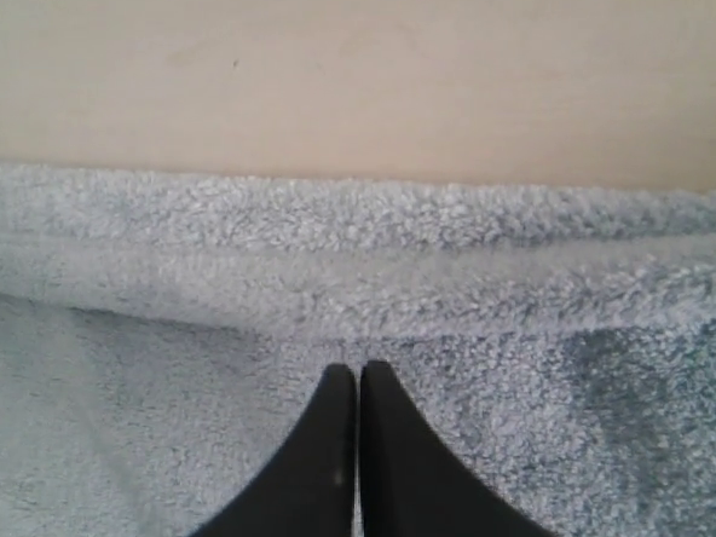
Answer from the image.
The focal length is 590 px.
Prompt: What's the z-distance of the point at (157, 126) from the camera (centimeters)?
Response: Somewhere near 21.3 centimeters.

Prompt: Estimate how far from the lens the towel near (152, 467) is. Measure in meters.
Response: It's 0.199 meters away.

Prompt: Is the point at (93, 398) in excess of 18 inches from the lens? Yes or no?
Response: No.

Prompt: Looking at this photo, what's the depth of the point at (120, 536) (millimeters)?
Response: The point at (120, 536) sits about 203 millimeters away.

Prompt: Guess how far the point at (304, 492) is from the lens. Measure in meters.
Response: The camera is 0.075 meters from the point at (304, 492).

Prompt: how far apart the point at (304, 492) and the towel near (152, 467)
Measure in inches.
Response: About 5.6 inches.

